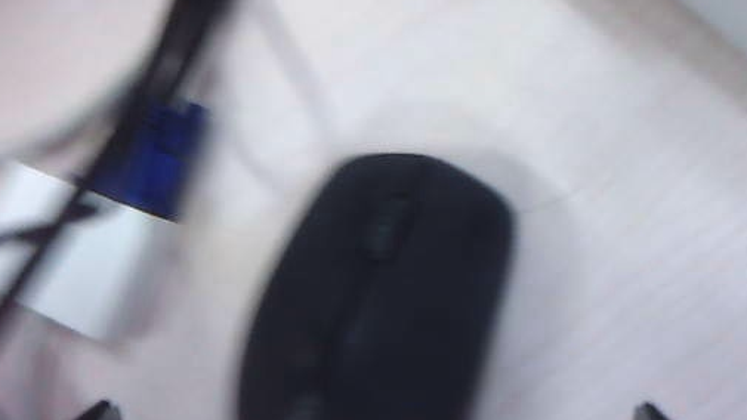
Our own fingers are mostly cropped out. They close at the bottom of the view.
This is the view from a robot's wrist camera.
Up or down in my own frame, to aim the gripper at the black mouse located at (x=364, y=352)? Down.
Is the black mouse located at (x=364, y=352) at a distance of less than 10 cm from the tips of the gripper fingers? Yes.
